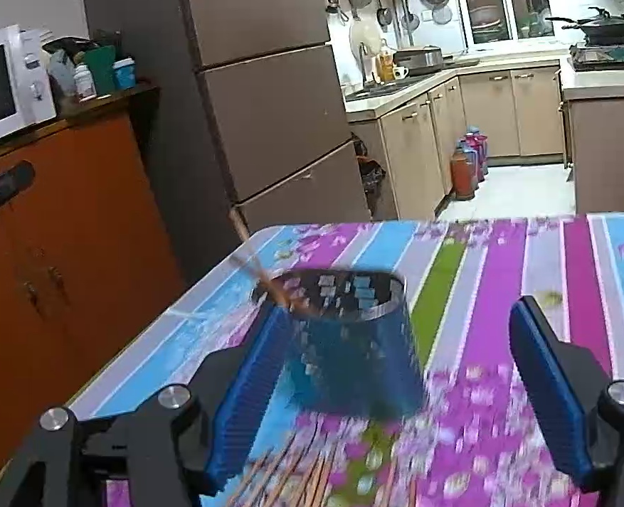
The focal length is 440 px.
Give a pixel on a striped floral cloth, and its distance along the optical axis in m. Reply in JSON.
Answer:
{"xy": [540, 274], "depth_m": 0.534}

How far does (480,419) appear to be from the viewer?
0.37 meters

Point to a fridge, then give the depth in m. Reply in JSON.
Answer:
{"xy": [255, 18], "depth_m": 1.060}

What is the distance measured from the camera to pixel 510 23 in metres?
2.89

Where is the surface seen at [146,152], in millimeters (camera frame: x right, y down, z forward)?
(-522, -294, 1265)

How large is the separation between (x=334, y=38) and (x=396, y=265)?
2259 millimetres

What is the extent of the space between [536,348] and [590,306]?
1.482 ft

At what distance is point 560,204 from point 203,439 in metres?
2.62

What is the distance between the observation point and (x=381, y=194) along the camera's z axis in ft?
6.46

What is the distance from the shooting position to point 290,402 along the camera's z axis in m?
0.47

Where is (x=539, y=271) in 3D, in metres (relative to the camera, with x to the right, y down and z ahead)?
(0.309, 0.030, 0.542)

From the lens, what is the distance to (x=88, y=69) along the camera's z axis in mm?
936

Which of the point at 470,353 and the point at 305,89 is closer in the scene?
the point at 470,353

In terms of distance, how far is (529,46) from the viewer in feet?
9.37

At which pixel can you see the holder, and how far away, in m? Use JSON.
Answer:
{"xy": [351, 345], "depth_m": 0.363}

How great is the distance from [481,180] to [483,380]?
2.75 meters

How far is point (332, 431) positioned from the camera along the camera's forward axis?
0.42 m

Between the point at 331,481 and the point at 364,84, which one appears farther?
the point at 364,84

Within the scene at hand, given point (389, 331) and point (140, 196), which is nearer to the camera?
point (389, 331)

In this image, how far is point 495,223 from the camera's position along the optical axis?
69.8 centimetres
